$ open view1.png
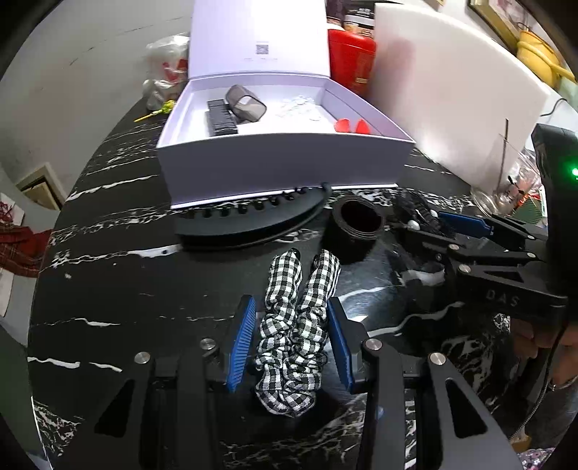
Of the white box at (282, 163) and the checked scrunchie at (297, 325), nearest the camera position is the checked scrunchie.
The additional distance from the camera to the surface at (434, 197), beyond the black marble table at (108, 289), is 10 cm.
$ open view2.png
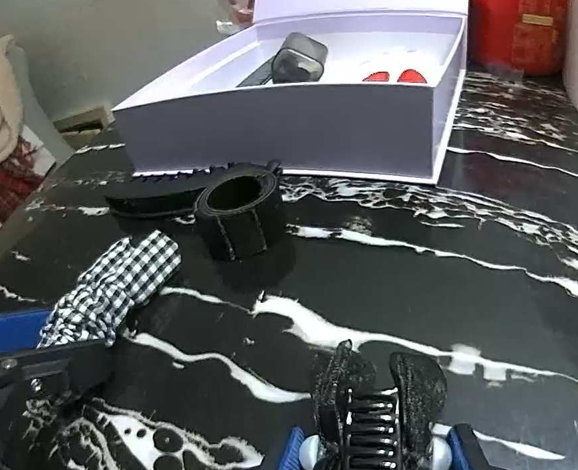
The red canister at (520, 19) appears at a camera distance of 30 cm.
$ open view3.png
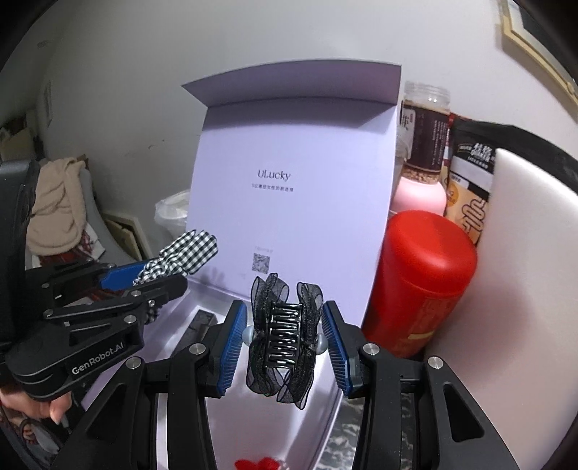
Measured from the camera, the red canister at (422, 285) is 15 cm away.
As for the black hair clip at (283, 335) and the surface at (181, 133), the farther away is the surface at (181, 133).
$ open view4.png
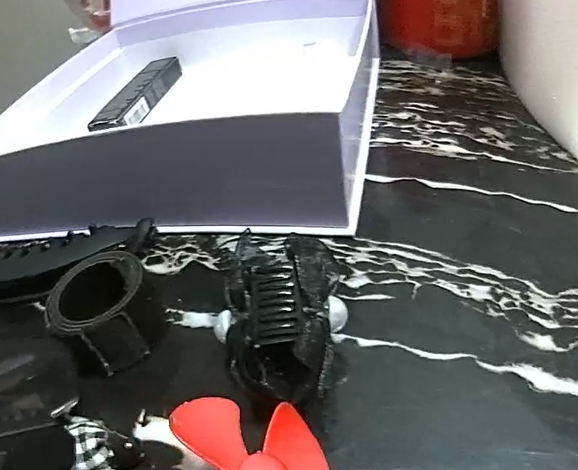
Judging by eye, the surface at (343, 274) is 18 cm from the camera.
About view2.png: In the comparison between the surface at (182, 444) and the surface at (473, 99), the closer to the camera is the surface at (182, 444).
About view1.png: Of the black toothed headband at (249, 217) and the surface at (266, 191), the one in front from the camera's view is the black toothed headband at (249, 217).
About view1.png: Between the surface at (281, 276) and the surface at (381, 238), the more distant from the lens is the surface at (381, 238).
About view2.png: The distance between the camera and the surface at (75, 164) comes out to 39 cm.
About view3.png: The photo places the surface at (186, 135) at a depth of 43 cm.
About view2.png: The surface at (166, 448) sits 13 cm from the camera.
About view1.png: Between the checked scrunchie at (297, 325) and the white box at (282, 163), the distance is 12 cm.
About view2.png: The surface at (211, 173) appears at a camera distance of 25 cm.
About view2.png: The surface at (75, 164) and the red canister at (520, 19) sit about 45 cm from each other.
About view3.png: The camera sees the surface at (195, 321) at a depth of 26 cm.
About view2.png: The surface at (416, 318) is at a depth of 15 cm.
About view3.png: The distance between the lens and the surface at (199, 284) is 26 cm.
